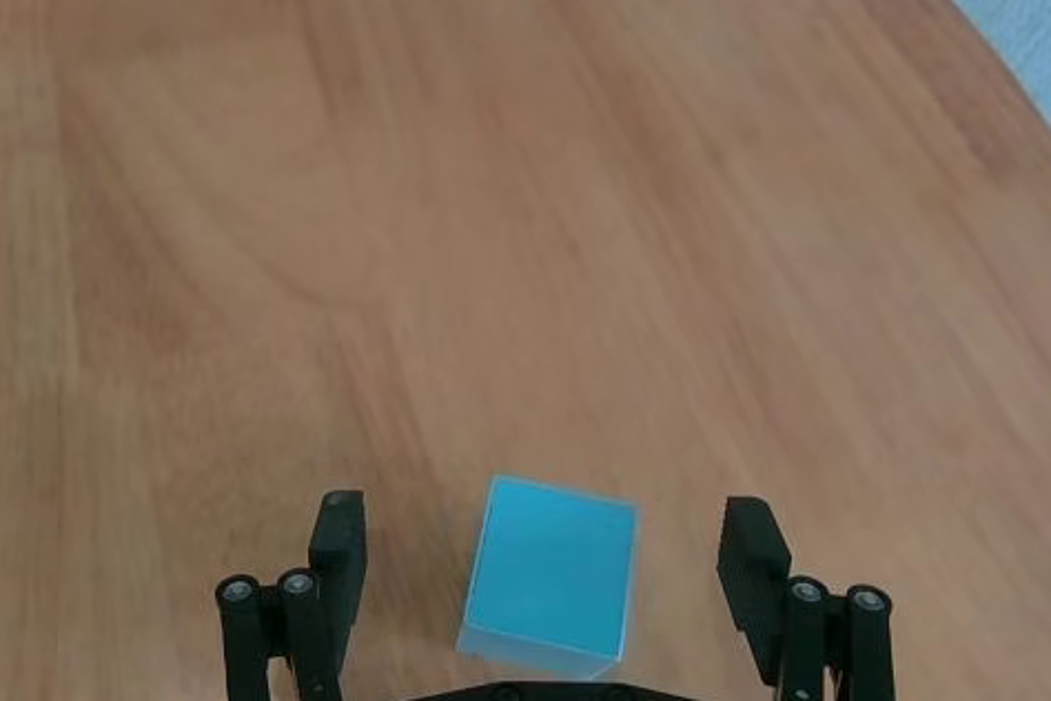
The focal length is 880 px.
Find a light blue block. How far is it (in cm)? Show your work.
Position in the image: (544, 573)
Opposite edges: (536, 668), (571, 491)
Size in the image = sqrt((571 - 536)**2 + (668 - 491)**2) = 180 px
True size ~ 3.6 cm
Distance from the camera = focal length * true size / size in the image = 880 * 3.6 / 180 = 17.6 cm
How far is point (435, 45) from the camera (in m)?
0.283
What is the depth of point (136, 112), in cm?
25.7
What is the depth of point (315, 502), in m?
0.202
